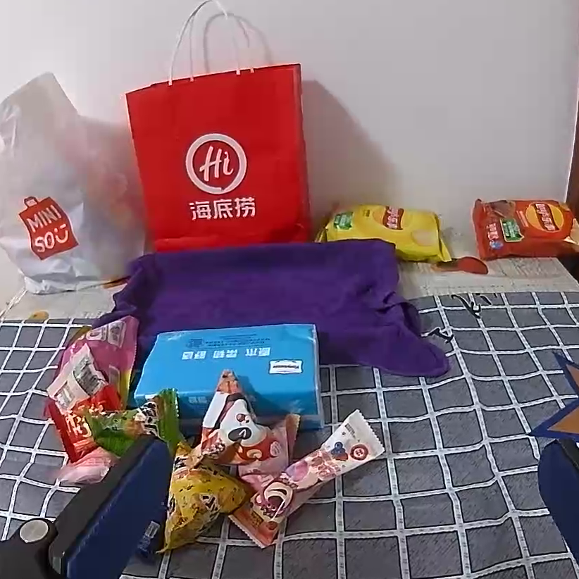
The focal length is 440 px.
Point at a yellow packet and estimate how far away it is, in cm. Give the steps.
Location: (415, 231)
Endpoints: (326, 223), (442, 239)
Span in pixels = sqrt((442 - 326)^2 + (239 - 223)^2) = 117 px
Actual span ≈ 16.7 cm
Depth = focal length * actual span / span in pixels = 440 * 16.7 / 117 = 62.8 cm
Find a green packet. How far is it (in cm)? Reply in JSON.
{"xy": [113, 428], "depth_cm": 26.8}
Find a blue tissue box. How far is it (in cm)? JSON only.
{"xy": [274, 362], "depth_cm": 35.1}
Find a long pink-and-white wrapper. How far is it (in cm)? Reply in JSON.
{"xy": [352, 444], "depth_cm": 31.3}
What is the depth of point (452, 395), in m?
0.388
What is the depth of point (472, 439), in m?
0.347
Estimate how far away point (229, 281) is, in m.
0.564
